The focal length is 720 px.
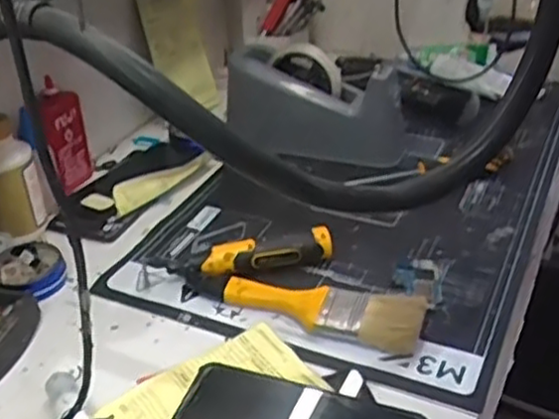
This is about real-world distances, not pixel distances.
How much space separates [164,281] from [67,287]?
85mm

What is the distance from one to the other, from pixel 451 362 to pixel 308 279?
0.156 m

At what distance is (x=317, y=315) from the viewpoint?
573mm

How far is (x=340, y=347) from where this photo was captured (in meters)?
0.561

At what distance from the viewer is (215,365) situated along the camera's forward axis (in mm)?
522

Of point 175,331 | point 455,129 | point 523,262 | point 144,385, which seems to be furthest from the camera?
point 455,129

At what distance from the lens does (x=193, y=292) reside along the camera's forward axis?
621 mm

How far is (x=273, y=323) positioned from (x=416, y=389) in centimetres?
13.1

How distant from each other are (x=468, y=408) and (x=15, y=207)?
0.444m

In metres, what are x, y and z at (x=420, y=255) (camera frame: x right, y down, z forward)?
(0.130, 0.043, 0.661)

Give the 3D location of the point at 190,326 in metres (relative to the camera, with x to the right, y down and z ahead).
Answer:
(-0.073, 0.096, 0.593)

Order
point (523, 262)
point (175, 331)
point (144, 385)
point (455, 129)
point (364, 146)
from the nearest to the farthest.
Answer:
point (144, 385)
point (175, 331)
point (523, 262)
point (364, 146)
point (455, 129)

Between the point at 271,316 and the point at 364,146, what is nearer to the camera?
the point at 271,316

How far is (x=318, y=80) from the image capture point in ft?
2.738

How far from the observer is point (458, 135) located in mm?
901

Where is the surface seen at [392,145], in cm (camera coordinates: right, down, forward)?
(13.1, -7.4, 83.3)

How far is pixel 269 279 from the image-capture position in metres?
0.636

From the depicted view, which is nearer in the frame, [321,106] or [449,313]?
[449,313]

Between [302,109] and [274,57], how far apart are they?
0.070 m

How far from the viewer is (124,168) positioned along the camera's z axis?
84.0 cm

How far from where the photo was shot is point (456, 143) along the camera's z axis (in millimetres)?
881

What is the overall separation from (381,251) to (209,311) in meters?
0.178

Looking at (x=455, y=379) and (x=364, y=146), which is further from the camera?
(x=364, y=146)
